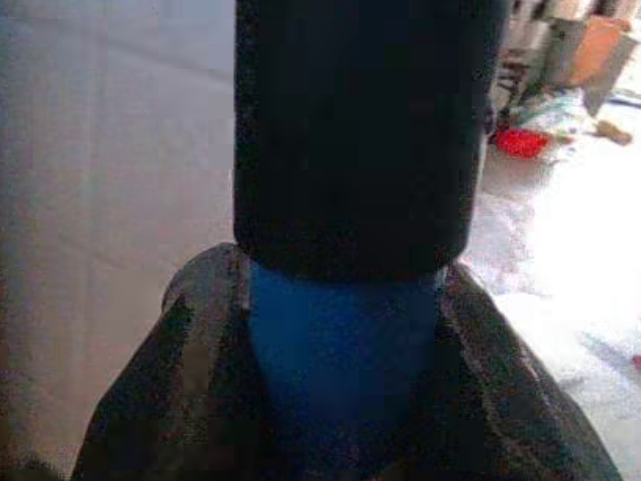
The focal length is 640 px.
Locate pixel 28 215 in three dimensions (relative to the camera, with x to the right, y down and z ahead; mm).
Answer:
(-320, -28, 676)

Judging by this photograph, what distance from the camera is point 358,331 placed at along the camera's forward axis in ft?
0.207

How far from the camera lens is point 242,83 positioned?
0.200 feet

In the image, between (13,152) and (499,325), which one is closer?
(499,325)

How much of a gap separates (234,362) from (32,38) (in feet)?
1.996

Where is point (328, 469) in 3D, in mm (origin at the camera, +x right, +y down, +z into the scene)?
(1, 25, 72)

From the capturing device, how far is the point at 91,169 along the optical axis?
0.618m

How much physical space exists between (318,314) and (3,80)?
651 millimetres

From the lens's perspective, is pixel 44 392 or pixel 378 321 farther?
pixel 44 392

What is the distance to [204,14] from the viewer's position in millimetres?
506

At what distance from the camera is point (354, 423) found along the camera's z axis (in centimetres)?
6.9

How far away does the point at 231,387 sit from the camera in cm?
6.1

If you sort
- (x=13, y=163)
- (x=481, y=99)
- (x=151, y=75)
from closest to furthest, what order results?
(x=481, y=99)
(x=151, y=75)
(x=13, y=163)

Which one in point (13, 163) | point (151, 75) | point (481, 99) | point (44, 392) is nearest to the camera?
point (481, 99)

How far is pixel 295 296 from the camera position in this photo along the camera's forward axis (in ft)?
0.207

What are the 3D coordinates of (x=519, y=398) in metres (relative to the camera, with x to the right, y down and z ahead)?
(0.019, 0.015, 0.064)

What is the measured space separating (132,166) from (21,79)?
143 millimetres

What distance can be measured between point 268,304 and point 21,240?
28.16 inches

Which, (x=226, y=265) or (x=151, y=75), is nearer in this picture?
(x=226, y=265)

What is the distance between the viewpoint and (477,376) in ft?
0.215

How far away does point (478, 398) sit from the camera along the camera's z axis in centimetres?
6.4

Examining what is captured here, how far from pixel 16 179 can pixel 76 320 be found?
17.5 cm

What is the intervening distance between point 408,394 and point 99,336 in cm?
70.6
